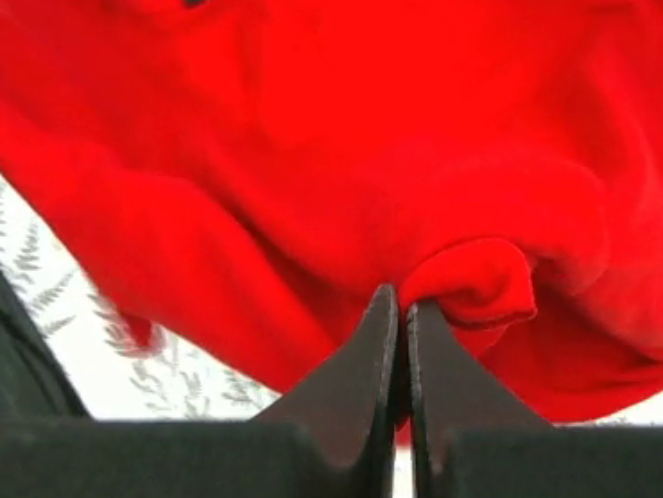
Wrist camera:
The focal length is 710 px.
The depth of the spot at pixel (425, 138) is 36.0 cm.
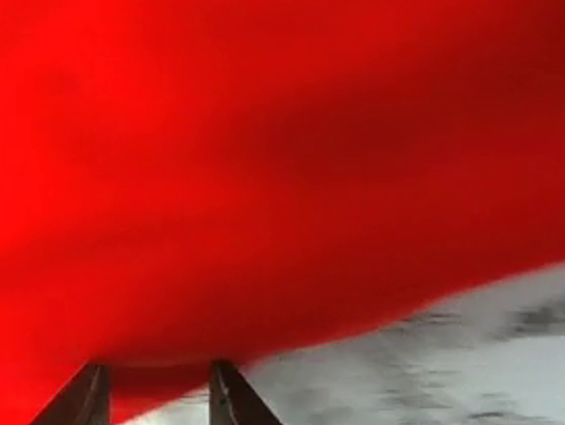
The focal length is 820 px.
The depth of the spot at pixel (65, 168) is 15.3 cm.
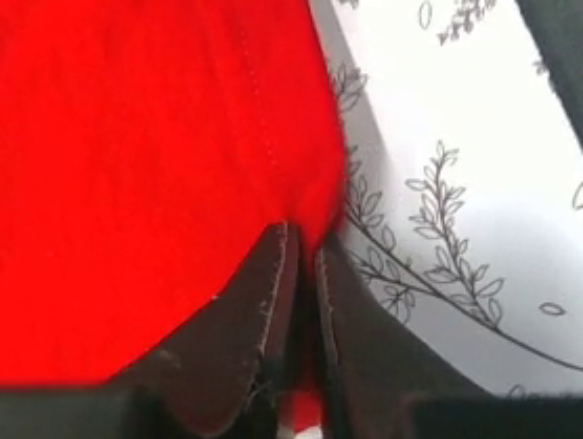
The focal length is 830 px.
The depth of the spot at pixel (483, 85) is 14.7 cm.
